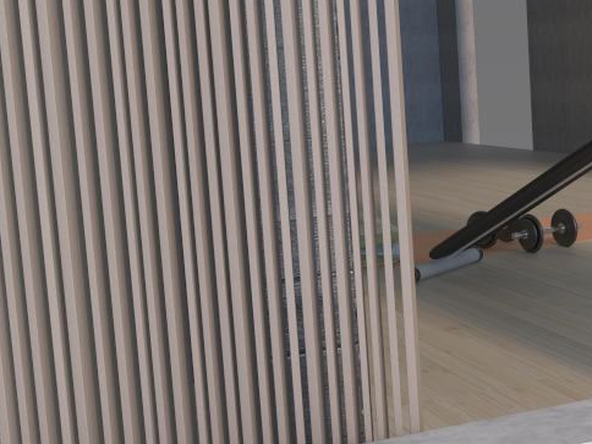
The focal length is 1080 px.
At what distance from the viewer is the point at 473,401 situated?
2809 mm

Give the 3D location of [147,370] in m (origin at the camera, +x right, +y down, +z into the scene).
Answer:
(-0.23, 0.23, 1.72)

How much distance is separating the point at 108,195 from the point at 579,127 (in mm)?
7712

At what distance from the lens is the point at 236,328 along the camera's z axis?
1760 millimetres

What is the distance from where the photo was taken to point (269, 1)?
1.71 metres

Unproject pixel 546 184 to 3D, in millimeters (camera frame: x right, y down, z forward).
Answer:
(919, -139, 3935)

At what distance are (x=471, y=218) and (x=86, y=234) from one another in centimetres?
346

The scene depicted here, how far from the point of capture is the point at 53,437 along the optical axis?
170 cm

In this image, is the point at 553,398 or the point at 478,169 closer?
the point at 553,398

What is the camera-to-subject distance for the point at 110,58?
169cm

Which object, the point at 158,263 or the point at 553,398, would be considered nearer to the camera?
the point at 158,263

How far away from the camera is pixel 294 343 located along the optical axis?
1.79 meters

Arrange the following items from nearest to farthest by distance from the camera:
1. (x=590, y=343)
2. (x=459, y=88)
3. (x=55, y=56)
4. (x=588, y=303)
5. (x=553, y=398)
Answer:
1. (x=55, y=56)
2. (x=553, y=398)
3. (x=590, y=343)
4. (x=588, y=303)
5. (x=459, y=88)

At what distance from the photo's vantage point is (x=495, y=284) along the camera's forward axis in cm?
419

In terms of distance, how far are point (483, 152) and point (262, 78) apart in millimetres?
8233

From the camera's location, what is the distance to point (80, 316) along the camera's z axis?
169 centimetres

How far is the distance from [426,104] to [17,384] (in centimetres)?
994

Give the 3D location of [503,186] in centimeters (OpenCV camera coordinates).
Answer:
(139, -24, 720)

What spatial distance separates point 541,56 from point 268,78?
7.50 metres

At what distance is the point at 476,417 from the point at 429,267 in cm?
171

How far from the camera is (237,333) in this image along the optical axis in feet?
5.78

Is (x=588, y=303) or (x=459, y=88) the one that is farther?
(x=459, y=88)

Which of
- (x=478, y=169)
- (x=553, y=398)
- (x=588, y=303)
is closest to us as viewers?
(x=553, y=398)
